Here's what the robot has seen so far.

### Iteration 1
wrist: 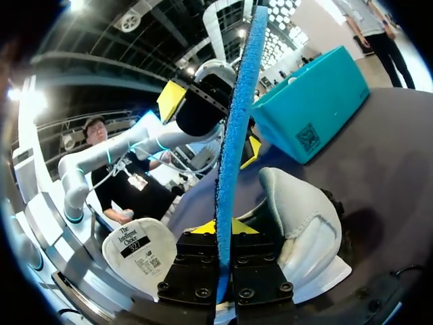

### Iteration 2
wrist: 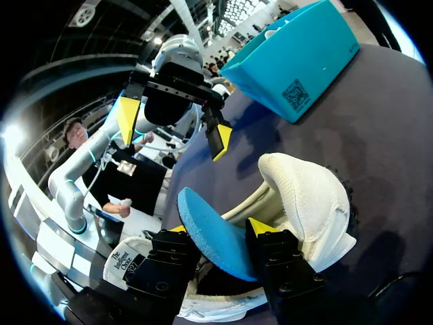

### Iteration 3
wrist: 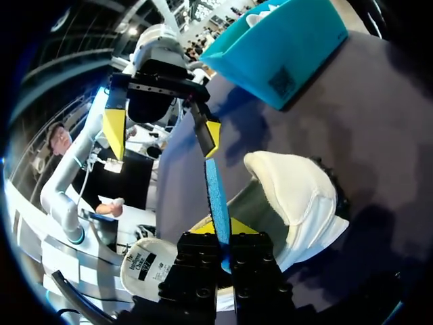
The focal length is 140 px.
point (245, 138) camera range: 0.3m
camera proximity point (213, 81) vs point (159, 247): Point (159, 247)
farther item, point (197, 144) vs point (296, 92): Point (197, 144)
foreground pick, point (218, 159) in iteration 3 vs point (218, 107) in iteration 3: Point (218, 159) in iteration 3
